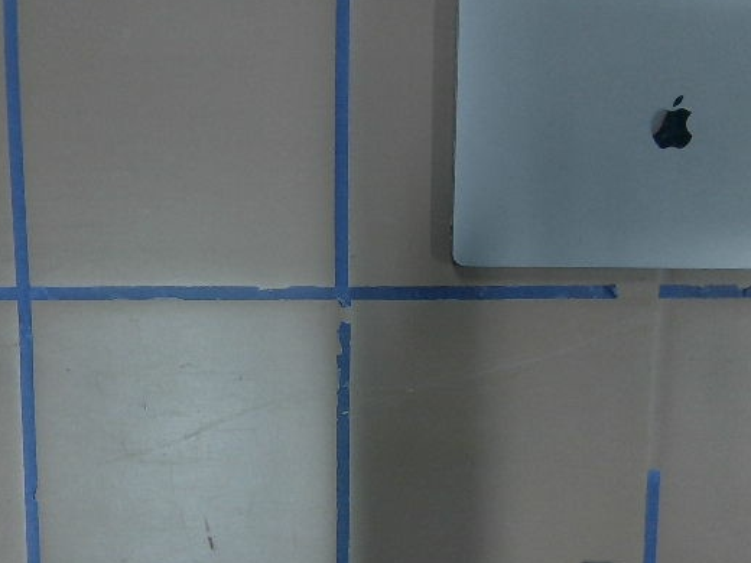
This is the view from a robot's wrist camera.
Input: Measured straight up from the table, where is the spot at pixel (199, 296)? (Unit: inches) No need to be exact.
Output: Its height is 0 inches.
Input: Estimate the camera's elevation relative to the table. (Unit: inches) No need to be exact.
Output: The camera is at 20 inches.
